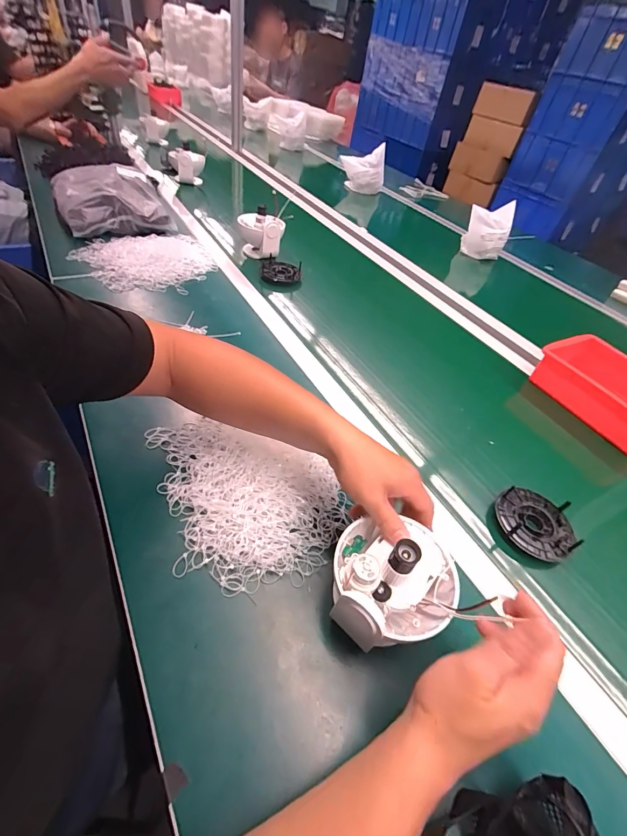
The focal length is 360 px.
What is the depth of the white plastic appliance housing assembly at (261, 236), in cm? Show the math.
Endpoints: (261, 205), (261, 259)
True size ≈ 13.8 cm
Size in the image = 259 − 205 = 54 px
Depth = focal length × true size ÷ size in the image = 360 × 13.8 ÷ 54 = 92.0 cm
